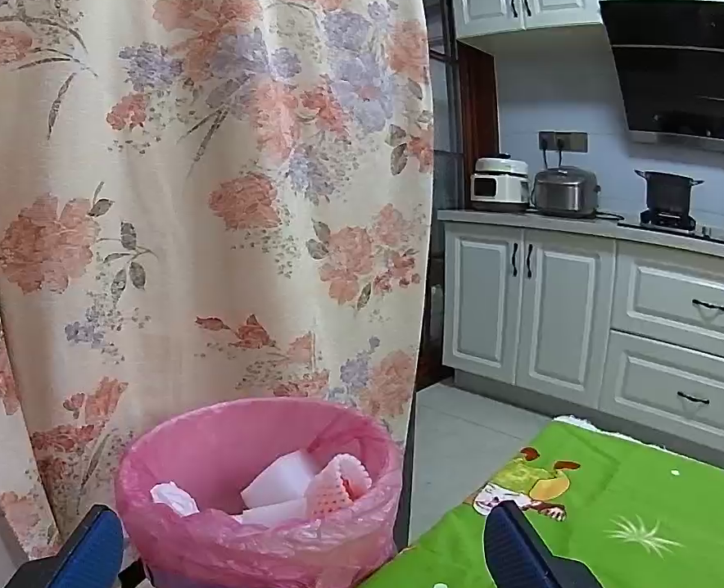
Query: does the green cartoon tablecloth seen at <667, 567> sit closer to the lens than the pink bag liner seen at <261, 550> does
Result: No.
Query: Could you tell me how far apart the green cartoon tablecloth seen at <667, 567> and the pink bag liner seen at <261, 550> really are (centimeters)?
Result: About 33.9 cm.
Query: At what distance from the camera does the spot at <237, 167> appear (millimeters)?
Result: About 552 mm.
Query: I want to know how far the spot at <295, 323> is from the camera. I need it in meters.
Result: About 0.614 m.
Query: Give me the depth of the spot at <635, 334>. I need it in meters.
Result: About 1.629 m.
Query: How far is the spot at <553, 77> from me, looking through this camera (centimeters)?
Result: About 220.3 cm.
